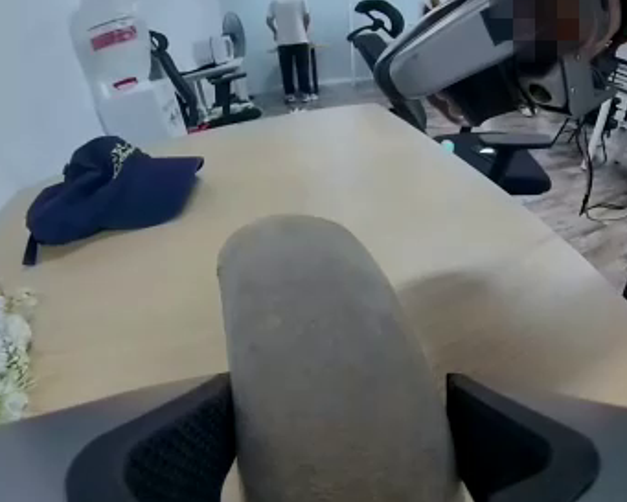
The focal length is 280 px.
What is the depth value of pixel (x=122, y=87) (centimetres)?
Estimated at 103.9 cm.
How far would I have to move to get from pixel (x=521, y=146) to pixel (x=333, y=13) in a straight line (centimetres)?
My estimate is 514.5 cm.
I'm trying to figure out if pixel (x=521, y=146) or pixel (x=333, y=13) is closer to the camera. Which?
Pixel (x=521, y=146), I think.
Camera distance of pixel (x=462, y=289) (centimetres)?
Roughly 21.1 cm.
Where along the depth axis is pixel (x=254, y=4), counting from the camera (centimetres)?
Roughly 385.6 cm from the viewpoint.
